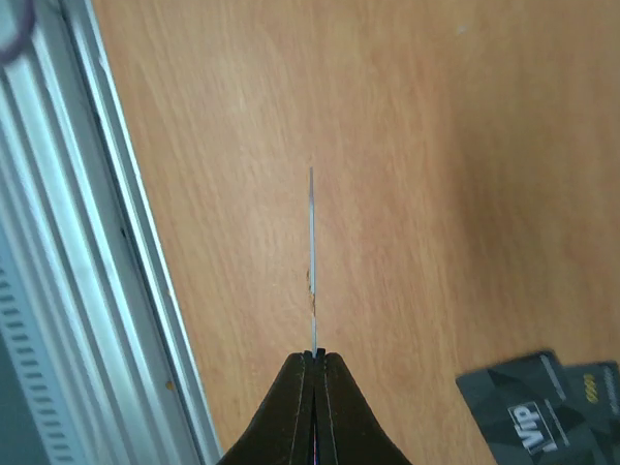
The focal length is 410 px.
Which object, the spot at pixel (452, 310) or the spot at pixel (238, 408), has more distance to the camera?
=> the spot at pixel (238, 408)
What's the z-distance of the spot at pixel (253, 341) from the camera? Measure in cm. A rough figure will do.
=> 26 centimetres
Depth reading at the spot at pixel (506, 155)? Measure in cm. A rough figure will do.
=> 20 centimetres
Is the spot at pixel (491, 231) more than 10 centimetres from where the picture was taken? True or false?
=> true
